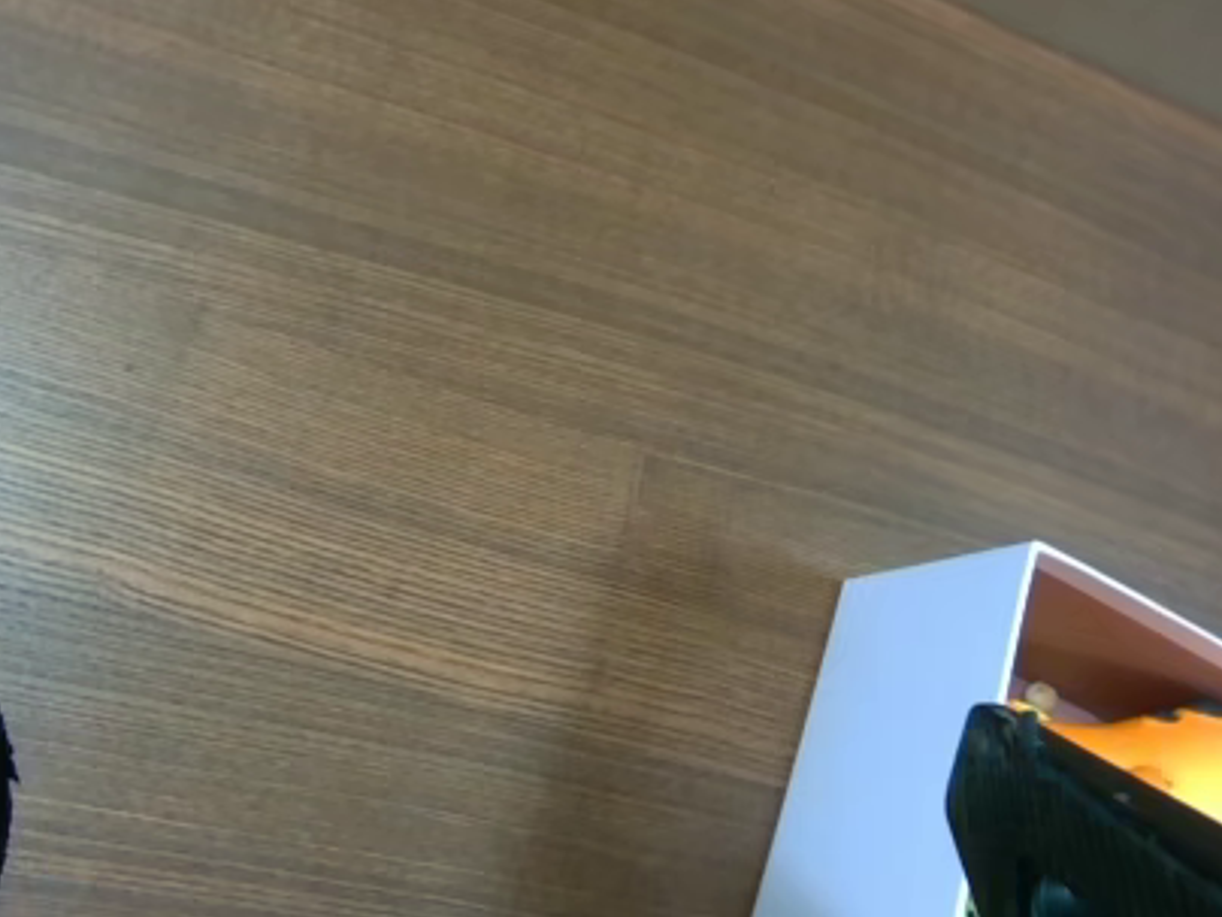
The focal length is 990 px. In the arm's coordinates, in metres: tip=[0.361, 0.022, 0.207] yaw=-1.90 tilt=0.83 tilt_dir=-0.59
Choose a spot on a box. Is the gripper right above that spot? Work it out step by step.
Box: pixel (978, 624)
Spot straight below the gripper: (282, 746)
Error right in the image ≈ 0.193 m
Error up in the image ≈ 0.035 m
Image right, in the arm's axes = (cos(yaw), sin(yaw)) = (cos(-1.90), sin(-1.90)) = (-0.323, -0.946)
Image up, in the arm's axes = (-sin(yaw), cos(yaw)) = (0.946, -0.323)
Move = error right · image right + error up · image up = 0.193 · (-0.323, -0.946) + 0.035 · (0.946, -0.323) = (-0.029, -0.194) m
Goal = tip + move = (0.361, 0.022) + (-0.029, -0.194) = (0.332, -0.172) m
Length of the move = √((-0.029)² + (-0.194)²) = 0.196 m
Lined up (within 0.02 m)? 0.196 ≥ 0.02, so no
